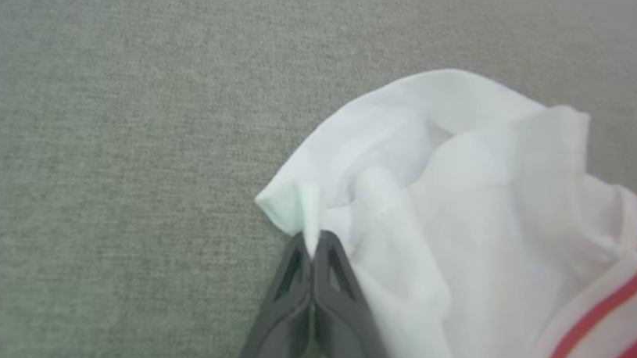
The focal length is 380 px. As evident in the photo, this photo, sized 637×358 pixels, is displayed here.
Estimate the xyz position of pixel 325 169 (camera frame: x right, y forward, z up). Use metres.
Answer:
(0.002, 0.114, 0.003)

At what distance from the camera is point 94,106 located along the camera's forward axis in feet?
0.391

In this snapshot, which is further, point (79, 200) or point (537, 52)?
point (537, 52)

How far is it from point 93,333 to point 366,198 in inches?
3.02

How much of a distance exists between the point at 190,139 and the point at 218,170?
15 mm

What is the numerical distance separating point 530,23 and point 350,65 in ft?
0.396

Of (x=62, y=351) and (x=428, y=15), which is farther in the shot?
(x=428, y=15)

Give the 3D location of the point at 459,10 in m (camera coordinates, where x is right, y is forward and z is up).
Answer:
(0.070, 0.203, 0.084)

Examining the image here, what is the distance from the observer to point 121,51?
0.446ft

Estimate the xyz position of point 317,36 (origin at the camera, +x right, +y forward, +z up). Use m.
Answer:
(-0.001, 0.162, 0.057)

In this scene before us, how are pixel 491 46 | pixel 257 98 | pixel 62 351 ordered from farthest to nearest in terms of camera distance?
1. pixel 491 46
2. pixel 257 98
3. pixel 62 351

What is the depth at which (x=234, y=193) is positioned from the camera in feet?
0.363

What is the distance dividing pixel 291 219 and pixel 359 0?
127 mm

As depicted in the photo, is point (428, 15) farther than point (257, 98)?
Yes

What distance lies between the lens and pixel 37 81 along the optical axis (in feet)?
0.398

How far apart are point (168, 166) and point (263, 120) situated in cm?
3.5

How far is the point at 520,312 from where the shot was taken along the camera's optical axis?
9.5 centimetres

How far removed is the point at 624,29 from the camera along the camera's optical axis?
24.3cm

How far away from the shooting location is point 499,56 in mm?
183

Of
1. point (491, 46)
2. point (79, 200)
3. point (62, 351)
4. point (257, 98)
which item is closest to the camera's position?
point (62, 351)

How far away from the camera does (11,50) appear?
0.418 ft

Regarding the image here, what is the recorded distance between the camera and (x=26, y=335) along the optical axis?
0.261 ft

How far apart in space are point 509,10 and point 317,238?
0.190m
